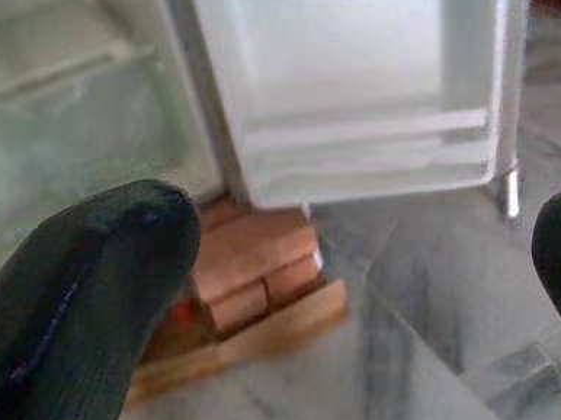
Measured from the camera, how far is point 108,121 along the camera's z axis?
0.912m

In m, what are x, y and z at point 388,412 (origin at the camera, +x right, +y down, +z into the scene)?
(0.160, 0.299, 0.882)

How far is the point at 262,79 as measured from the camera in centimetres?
78.3

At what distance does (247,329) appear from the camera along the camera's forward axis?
94.4cm

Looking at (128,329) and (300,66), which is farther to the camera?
(300,66)

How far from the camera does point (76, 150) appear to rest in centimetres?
91.3

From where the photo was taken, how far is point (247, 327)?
957 millimetres

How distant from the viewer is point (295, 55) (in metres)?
0.757

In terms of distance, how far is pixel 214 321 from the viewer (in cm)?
93.9

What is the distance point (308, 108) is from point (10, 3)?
0.538 m

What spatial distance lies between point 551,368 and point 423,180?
369 millimetres

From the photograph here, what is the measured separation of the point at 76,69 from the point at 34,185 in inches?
7.61

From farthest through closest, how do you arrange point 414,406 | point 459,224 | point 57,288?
point 459,224, point 414,406, point 57,288

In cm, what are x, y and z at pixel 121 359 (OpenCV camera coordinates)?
(-2.1, 2.0, 8.1)

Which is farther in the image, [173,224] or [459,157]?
[459,157]

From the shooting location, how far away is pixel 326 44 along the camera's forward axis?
744mm

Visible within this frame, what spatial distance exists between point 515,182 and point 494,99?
413mm

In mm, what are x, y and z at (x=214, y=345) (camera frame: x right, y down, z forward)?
(-101, 208, 936)

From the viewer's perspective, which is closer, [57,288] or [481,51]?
[57,288]

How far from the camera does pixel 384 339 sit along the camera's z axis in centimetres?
96.7

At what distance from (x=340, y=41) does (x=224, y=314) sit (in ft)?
1.491

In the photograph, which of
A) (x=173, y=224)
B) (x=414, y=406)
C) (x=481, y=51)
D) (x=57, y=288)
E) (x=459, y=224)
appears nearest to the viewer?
(x=57, y=288)

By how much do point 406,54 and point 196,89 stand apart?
0.284 m
